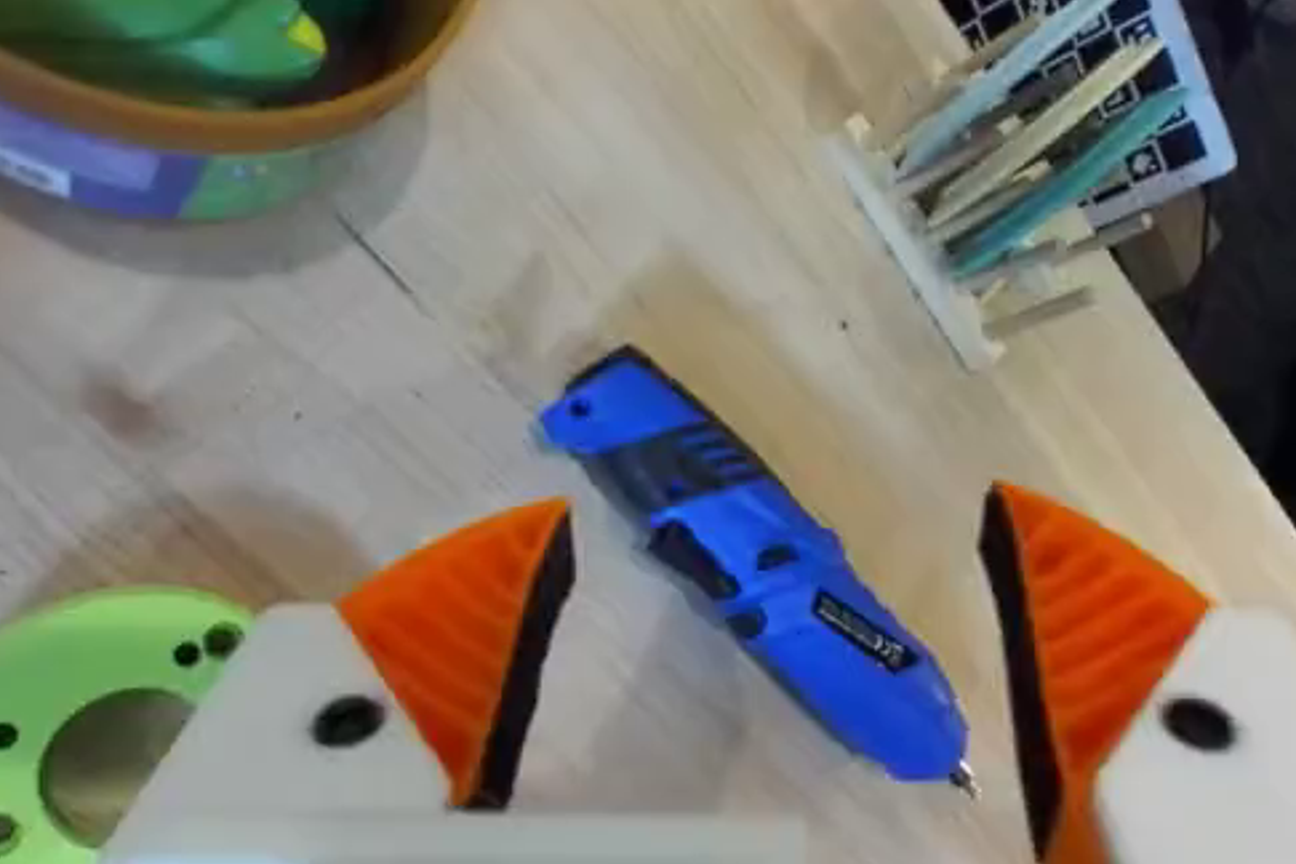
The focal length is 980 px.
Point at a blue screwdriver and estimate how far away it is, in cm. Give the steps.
Pixel: (750, 572)
Edges: (727, 627), (828, 529)
Apparent size = √((828 − 727)² + (627 − 529)²) = 141 px
Actual size ≈ 4.9 cm
Distance = focal length × actual size / apparent size = 980 × 4.9 / 141 = 34.1 cm
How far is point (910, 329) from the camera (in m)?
0.437
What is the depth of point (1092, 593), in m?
0.148
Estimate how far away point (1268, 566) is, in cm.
57.3
